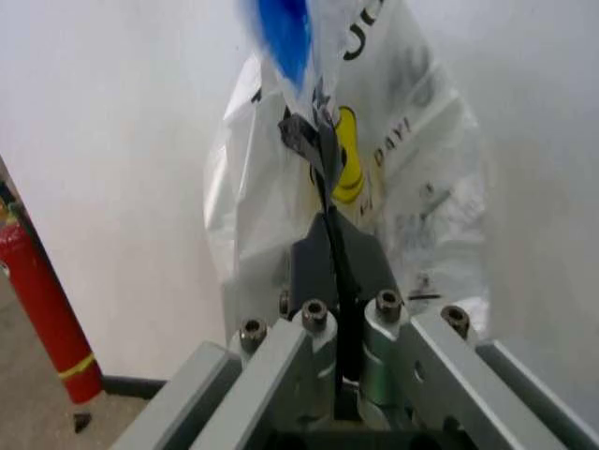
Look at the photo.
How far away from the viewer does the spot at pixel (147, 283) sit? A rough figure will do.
673 mm
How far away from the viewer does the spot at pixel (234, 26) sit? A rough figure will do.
443 mm
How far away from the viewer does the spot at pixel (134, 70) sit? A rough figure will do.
518 mm
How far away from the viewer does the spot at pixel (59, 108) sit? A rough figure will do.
596 mm
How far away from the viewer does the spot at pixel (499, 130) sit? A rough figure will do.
381 mm
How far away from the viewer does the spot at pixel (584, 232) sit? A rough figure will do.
387 mm
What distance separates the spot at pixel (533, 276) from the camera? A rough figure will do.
422 mm
